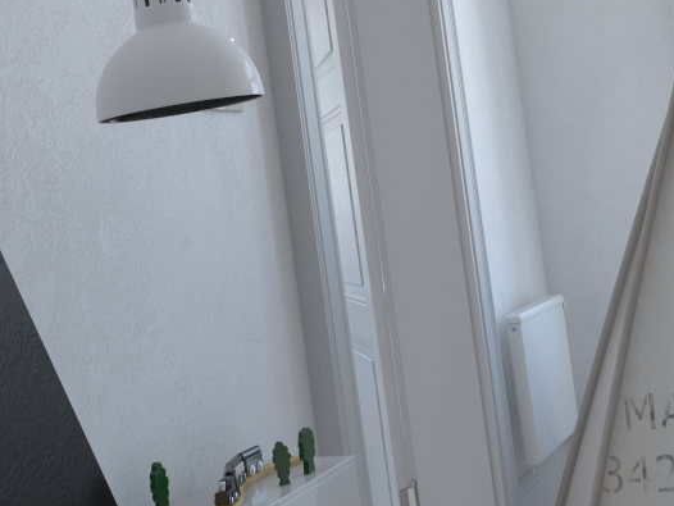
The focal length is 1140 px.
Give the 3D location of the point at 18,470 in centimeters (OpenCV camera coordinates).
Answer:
(-38, 26, 141)

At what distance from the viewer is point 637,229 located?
2.82 metres

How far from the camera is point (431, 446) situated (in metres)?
2.92

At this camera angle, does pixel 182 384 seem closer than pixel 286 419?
Yes

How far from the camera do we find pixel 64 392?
1500mm

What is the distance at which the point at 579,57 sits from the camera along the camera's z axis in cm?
348

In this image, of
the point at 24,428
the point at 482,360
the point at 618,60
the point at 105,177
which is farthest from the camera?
the point at 618,60

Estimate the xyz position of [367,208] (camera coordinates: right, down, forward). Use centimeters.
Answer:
(8, -12, 293)

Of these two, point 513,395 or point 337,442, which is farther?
point 513,395

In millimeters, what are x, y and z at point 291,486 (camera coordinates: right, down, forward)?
(-65, 337, 1682)

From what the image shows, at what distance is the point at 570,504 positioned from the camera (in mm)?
2932

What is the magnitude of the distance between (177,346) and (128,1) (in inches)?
20.6

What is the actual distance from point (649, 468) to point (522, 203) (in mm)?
1107

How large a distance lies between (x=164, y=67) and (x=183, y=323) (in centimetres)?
57

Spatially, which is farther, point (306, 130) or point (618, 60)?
point (618, 60)

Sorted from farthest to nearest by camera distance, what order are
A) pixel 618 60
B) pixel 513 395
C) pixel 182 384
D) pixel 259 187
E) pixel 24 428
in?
pixel 618 60 > pixel 513 395 > pixel 259 187 > pixel 182 384 > pixel 24 428

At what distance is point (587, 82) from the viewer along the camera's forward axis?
348 centimetres

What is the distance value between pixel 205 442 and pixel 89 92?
561mm

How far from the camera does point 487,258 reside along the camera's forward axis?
2929 mm

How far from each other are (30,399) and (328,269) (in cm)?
77

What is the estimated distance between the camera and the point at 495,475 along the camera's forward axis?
9.39ft

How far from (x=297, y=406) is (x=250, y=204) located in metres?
0.37

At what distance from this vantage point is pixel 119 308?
1617 mm
